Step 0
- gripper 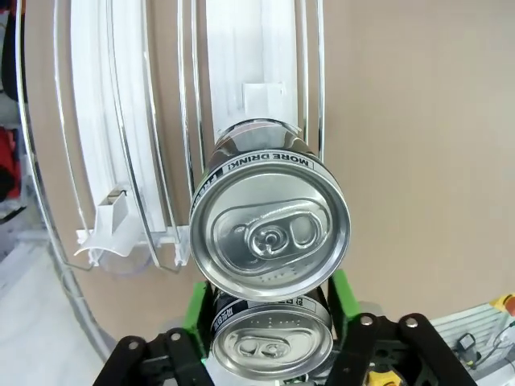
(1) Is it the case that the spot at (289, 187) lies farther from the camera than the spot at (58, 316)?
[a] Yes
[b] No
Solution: [b]
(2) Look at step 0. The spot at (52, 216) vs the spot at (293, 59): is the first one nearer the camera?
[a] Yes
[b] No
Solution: [b]
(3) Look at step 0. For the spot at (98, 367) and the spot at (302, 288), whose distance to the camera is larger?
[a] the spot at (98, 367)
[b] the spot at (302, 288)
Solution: [a]
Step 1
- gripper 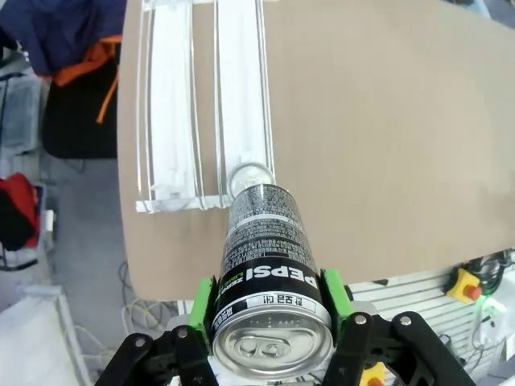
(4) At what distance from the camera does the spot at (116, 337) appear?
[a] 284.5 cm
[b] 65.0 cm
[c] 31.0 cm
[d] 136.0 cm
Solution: [d]
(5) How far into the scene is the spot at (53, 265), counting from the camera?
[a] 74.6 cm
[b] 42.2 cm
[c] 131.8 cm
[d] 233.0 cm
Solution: [c]
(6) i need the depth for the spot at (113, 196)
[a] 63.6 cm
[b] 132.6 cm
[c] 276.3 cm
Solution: [b]
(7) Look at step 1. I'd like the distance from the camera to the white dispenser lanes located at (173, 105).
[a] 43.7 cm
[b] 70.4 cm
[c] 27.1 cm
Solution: [a]
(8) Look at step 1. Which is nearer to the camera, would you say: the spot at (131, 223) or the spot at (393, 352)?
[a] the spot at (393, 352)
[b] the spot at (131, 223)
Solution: [a]
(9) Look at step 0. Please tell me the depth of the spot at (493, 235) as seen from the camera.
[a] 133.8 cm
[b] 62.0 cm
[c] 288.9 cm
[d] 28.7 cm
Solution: [d]
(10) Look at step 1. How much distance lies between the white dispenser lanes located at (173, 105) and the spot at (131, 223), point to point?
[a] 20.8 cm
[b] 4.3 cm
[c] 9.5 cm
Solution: [a]
